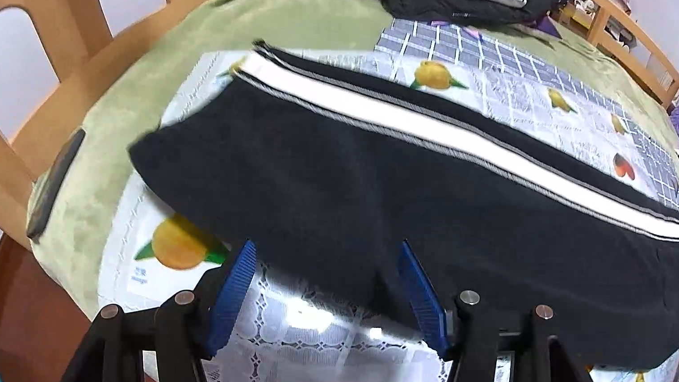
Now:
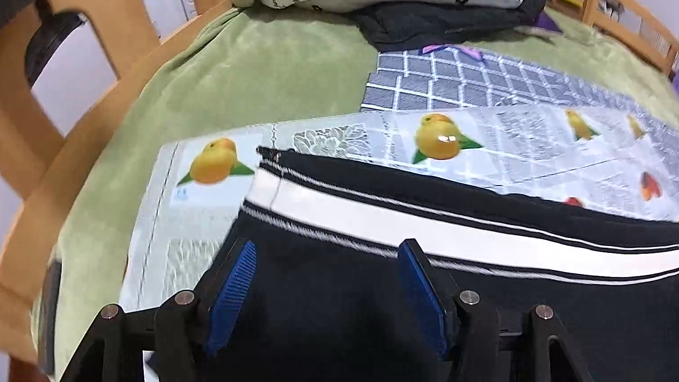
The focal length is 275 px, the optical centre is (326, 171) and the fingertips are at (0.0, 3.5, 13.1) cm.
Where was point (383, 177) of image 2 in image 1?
[381, 83]
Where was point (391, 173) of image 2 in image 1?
[389, 83]
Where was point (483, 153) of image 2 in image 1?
[469, 93]
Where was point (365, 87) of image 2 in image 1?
[379, 37]
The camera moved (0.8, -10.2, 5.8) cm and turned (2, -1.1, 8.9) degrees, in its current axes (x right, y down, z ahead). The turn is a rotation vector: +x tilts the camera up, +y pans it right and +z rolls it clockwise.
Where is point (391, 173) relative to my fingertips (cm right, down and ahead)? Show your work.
Same point in image 1: (389, 83)
Lens distortion: too large to triangulate
Estimated depth ~ 23.4 cm
Right of the camera ~ 5.7 cm
Down from the camera ~ 0.1 cm
From the fingertips = (right, down, depth) - fingertips = (5.7, 0.1, 23.4) - (0.0, 3.5, 13.1) = (5.7, -3.4, 10.3) cm
Is that point where the fingertips would close? no
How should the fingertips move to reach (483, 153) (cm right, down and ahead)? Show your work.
Same point in image 1: (469, 93)
Lens distortion: too large to triangulate
Estimated depth ~ 25.9 cm
Right of the camera ~ 16.7 cm
Down from the camera ~ -2.0 cm
From the fingertips = (right, down, depth) - fingertips = (16.7, -2.0, 25.9) - (0.0, 3.5, 13.1) = (16.7, -5.5, 12.8) cm
Is that point where the fingertips would close? no
